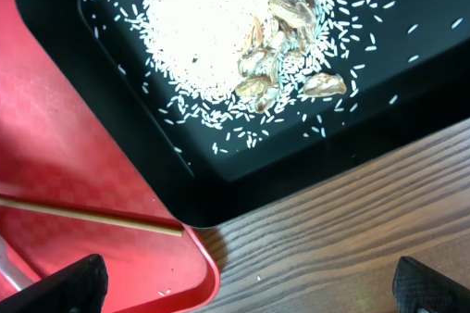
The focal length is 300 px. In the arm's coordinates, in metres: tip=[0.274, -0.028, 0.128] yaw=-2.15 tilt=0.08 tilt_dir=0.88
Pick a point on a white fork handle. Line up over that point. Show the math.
White fork handle: at (18, 280)
Where the gripper would land: (266, 132)
Offset right in the image ~ -0.264 m
Offset up in the image ~ -0.182 m
Image right, in the arm's axes = (cos(yaw), sin(yaw)) = (cos(-2.15), sin(-2.15)) = (-0.547, -0.837)
Image up, in the arm's axes = (-sin(yaw), cos(yaw)) = (0.837, -0.547)
Move = offset right * image right + offset up * image up = -0.264 * (-0.547, -0.837) + (-0.182) * (0.837, -0.547) = (-0.008, 0.321) m
Goal = tip + move = (0.274, -0.028) + (-0.008, 0.321) = (0.266, 0.293) m
Length of the move = sqrt((-0.008)**2 + 0.321**2) = 0.321 m
Lined up to begin with (within 0.02 m)? 0.321 >= 0.02, so no
